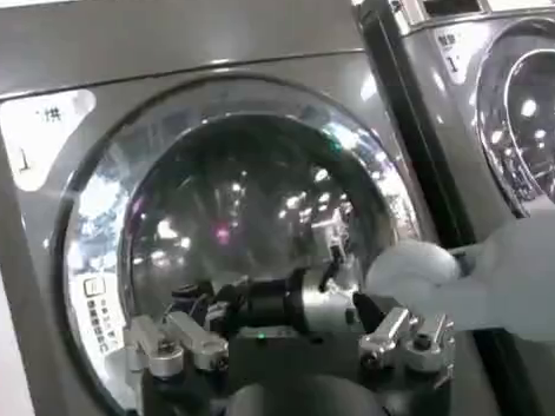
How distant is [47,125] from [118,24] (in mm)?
182

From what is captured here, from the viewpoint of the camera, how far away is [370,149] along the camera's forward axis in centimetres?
66.4

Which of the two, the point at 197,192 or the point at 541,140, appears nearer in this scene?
the point at 197,192

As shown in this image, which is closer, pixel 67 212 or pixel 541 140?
pixel 67 212

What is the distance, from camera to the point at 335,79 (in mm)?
697

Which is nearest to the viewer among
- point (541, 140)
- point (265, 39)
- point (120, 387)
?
point (120, 387)

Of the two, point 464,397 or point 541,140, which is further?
point 541,140

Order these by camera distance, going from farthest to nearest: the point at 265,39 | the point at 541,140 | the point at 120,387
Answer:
the point at 541,140 → the point at 265,39 → the point at 120,387

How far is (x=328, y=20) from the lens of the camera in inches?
28.34

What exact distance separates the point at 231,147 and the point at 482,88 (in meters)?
0.574

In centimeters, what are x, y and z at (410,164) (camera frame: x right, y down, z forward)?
(26.2, -8.6, 77.7)

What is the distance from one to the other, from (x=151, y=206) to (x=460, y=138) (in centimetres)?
60.8

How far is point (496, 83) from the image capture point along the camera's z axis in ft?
2.792

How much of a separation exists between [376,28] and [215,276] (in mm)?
621

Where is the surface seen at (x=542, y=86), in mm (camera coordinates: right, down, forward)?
(651, -298, 970)

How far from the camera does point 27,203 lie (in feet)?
1.528

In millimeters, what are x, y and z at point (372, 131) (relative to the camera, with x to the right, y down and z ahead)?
(165, -133, 682)

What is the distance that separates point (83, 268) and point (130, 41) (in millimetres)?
323

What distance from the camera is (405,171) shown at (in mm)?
733

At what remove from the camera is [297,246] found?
626 millimetres

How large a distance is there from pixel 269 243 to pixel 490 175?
0.491m

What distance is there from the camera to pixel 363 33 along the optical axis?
2.736ft

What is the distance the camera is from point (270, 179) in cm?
62.9
